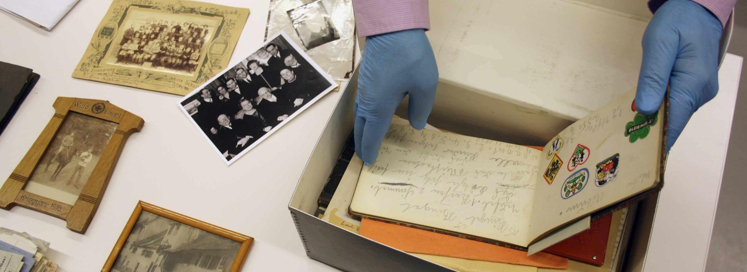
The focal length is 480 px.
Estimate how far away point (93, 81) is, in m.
0.693
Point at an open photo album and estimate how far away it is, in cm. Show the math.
Location: (513, 176)
Endpoints: (352, 201), (663, 156)
Size in the image = sqrt((663 - 352)^2 + (201 - 156)^2) = 314 px
True size: about 34.2 cm
Distance from the camera = focal length * true size / size in the image = 480 * 34.2 / 314 = 52.3 cm
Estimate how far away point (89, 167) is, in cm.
61.1
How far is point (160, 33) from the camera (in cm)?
73.2
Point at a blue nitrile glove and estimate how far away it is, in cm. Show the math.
Location: (392, 86)
Endpoints: (362, 159), (416, 29)
Size in the image = sqrt((416 - 362)^2 + (159 - 29)^2) = 141 px
True size: about 14.3 cm
Distance from the camera = focal length * true size / size in the image = 480 * 14.3 / 141 = 48.7 cm
